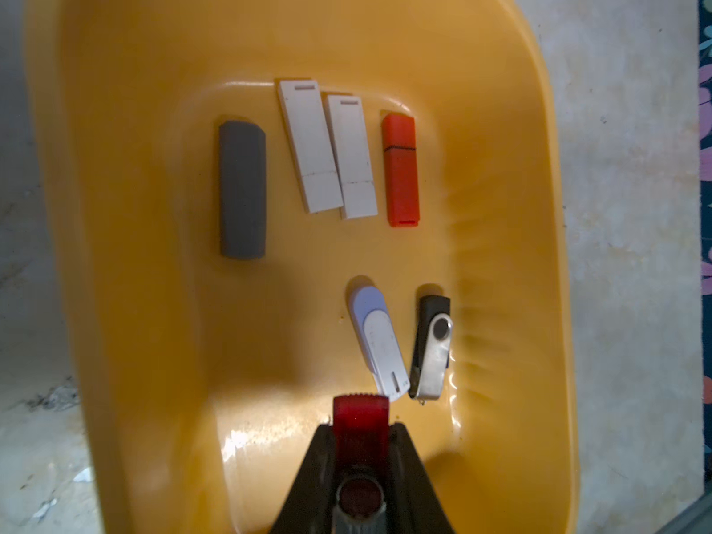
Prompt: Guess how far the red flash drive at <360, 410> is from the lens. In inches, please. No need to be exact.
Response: 3 in

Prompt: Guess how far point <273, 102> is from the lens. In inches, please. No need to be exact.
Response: 6 in

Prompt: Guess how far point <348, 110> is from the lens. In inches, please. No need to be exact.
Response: 6 in

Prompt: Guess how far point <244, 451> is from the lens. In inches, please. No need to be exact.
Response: 6 in

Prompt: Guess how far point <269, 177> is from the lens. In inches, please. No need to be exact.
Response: 6 in

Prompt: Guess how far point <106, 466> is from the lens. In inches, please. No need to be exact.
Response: 3 in

